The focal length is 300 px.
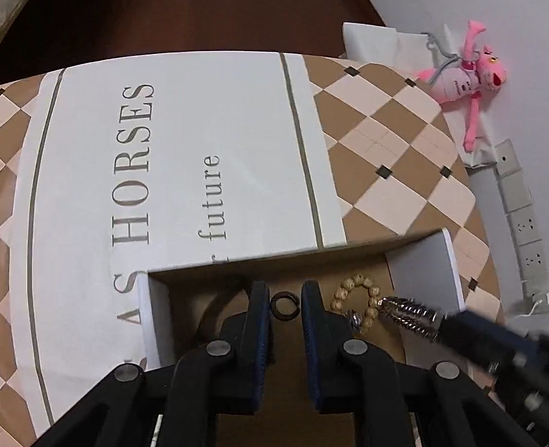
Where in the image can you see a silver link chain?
[409,312]

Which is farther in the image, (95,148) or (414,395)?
(95,148)

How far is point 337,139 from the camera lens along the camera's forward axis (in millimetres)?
254

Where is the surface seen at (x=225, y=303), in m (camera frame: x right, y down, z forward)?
(-0.033, 0.053, 0.194)

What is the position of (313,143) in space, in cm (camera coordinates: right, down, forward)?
(3.3, -6.7, 24.6)

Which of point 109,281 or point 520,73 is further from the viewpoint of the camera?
point 520,73

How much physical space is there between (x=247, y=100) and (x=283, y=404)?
242 millimetres

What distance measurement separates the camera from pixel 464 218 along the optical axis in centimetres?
26.5

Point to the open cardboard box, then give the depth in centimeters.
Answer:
[425, 271], 18.5 centimeters

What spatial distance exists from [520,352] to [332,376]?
91mm

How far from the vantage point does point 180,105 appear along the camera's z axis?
22.9 cm

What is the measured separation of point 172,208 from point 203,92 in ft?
0.35

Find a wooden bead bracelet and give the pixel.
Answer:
(359, 292)

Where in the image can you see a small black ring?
(285, 305)

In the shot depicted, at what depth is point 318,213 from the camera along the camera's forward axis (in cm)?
23.0

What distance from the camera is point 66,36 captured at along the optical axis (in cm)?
70.1

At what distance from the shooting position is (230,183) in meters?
0.22

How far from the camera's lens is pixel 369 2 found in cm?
95.5

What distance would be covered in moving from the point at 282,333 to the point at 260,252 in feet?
0.19

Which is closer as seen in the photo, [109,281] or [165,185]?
[109,281]

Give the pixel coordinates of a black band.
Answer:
(217, 305)

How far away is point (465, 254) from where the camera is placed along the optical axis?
254mm
